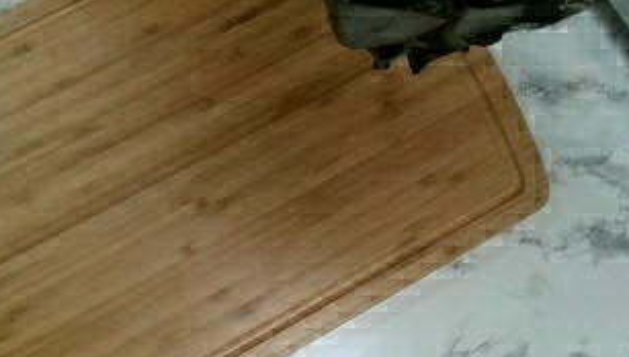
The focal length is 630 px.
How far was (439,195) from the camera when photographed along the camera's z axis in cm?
41.5

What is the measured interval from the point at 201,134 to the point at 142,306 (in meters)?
0.117

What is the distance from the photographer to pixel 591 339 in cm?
41.7

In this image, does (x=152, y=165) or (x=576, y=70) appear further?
(x=576, y=70)

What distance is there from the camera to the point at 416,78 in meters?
0.430

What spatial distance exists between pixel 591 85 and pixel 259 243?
0.258 meters

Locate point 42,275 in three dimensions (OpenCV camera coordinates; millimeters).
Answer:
(-171, 61, 393)

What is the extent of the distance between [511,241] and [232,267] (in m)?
0.186

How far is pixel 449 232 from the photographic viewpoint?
1.359 feet

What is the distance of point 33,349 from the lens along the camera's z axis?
0.384 meters

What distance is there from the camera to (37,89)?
0.419 meters

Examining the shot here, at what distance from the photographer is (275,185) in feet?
1.347

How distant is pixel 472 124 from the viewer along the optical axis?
426 mm

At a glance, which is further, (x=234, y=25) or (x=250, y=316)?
(x=234, y=25)

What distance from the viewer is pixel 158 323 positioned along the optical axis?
0.390 meters

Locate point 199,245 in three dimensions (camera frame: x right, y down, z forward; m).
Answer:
(-0.073, 0.042, 0.401)

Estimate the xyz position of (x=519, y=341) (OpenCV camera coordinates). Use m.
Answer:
(0.131, 0.105, 0.413)

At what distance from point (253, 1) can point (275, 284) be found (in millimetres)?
195

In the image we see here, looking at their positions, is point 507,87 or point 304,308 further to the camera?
point 507,87

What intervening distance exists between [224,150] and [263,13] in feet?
0.334

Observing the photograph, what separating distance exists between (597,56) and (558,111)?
0.052 meters
